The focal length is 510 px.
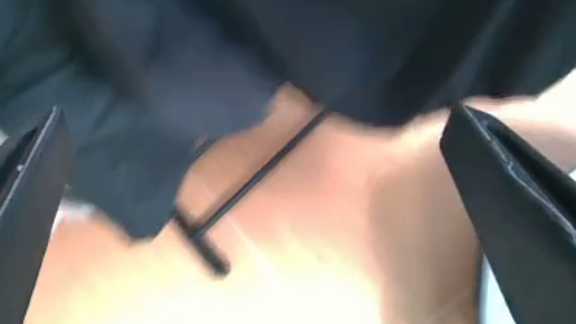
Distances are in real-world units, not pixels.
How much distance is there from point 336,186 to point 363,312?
0.292 m

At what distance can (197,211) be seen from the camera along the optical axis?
1.322m

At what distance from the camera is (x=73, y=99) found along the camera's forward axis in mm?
410

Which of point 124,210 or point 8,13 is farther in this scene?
point 124,210

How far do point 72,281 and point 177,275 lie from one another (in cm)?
33.7

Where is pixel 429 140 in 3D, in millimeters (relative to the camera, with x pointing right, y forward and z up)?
(323, 1211, 52)

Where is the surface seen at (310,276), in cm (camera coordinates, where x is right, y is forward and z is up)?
(4.9, 122.1, -27.0)

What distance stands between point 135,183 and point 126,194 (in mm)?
16

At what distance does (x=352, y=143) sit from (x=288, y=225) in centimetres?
25.3

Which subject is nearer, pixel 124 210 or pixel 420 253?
pixel 124 210

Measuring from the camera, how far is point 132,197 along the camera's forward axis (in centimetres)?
54.6

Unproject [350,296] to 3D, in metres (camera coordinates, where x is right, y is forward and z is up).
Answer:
(0.139, 1.191, -0.307)

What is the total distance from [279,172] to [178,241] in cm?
32.4

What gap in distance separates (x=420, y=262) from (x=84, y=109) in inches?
36.21

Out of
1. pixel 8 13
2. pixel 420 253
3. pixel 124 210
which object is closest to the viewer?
pixel 8 13

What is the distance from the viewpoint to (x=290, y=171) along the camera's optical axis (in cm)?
127.8

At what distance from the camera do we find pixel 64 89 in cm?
40.1

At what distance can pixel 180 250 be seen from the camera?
1.314 meters

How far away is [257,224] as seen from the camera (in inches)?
50.24

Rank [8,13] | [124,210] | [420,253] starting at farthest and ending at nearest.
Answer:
[420,253]
[124,210]
[8,13]

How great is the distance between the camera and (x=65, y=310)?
53.96 inches

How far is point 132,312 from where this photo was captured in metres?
1.319
